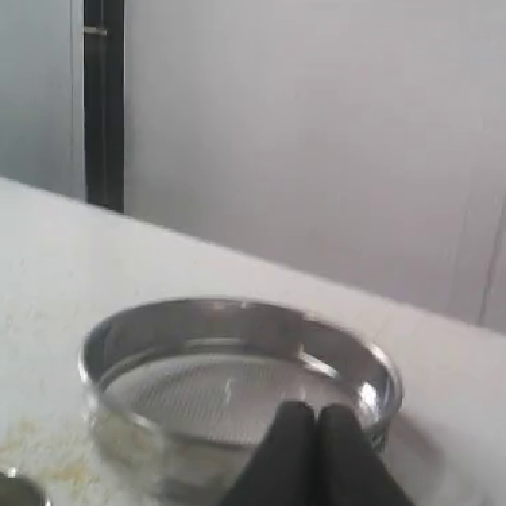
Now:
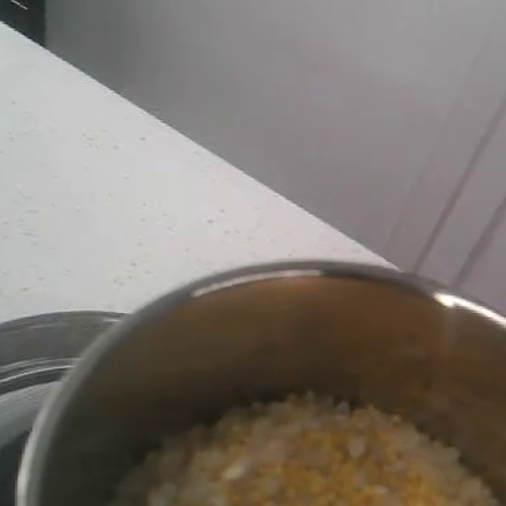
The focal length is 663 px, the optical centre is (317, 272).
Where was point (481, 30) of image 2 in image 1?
[470, 199]
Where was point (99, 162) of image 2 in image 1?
[205, 272]
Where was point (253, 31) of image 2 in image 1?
[297, 234]
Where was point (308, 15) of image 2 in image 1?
[338, 214]
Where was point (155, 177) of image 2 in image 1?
[245, 277]
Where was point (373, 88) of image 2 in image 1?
[396, 259]
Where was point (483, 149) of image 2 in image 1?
[494, 291]
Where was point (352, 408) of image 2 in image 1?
moved
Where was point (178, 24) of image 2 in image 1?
[238, 241]
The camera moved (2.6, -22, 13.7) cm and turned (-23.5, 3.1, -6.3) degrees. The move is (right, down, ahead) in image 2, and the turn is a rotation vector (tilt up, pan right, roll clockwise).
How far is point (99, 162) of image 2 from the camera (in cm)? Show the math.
Match in image 1: (205, 272)
Lens distortion: small
Without the rotation = (205, 272) rotated by (23.5, -3.1, 6.3) degrees = (172, -34)
Parallax in y = -34 - 162 = -196 px
Pixels from centre = -34 - 272 = -306 px
Depth = (focal length * move down - pixels from centre * move ahead) / parallax = (663 * (-22) - (-306) * 13.7) / (-196) = (-14586 - (-4192.2)) / (-196) = -10393.8 / (-196) = 53.0 cm
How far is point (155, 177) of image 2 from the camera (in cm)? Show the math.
Match in image 1: (245, 277)
Lens distortion: small
Without the rotation = (245, 277) rotated by (23.5, -3.1, 6.3) degrees = (216, -22)
Parallax in y = -22 - 177 = -199 px
Pixels from centre = -22 - 272 = -294 px
Depth = (focal length * move down - pixels from centre * move ahead) / parallax = (663 * (-22) - (-294) * 13.7) / (-199) = (-14586 - (-4027.8)) / (-199) = -10558.2 / (-199) = 53.1 cm
